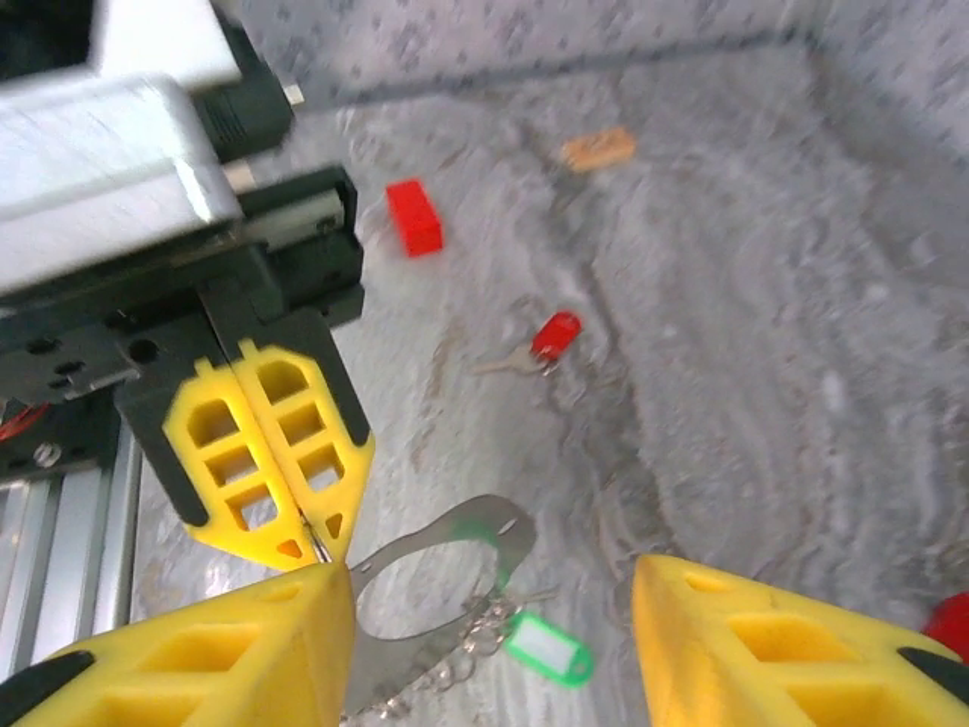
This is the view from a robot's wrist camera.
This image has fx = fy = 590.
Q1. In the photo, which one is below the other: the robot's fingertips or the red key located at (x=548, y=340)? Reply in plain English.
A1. In the photo, the robot's fingertips are below the red key located at (x=548, y=340).

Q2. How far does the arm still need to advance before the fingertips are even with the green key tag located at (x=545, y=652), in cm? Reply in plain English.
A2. In the gripper's forward direction, the gap from the tips to the green key tag located at (x=545, y=652) measures 14 centimetres.

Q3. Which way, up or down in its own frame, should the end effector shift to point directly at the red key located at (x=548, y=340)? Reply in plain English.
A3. For pointing at the red key located at (x=548, y=340), the required vertical shift in gripper coordinates is down.

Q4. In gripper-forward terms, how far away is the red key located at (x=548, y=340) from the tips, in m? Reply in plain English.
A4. The axial distance from the jaws to the red key located at (x=548, y=340) is 0.31 metres.

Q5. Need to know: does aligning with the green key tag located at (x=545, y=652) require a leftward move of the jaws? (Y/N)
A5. N

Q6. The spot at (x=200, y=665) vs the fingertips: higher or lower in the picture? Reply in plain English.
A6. The spot at (x=200, y=665) is lower in the picture.

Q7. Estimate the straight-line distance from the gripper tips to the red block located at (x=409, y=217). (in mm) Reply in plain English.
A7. Distance from the claw tips to the red block located at (x=409, y=217) is estimated at 402 millimetres.

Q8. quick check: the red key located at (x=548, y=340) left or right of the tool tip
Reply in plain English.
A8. The side of the gripper that the red key located at (x=548, y=340) is on is the right.

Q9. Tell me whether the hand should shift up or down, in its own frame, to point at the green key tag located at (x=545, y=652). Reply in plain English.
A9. To aim directly at the green key tag located at (x=545, y=652), the end effector must shift, in its own frame, down.

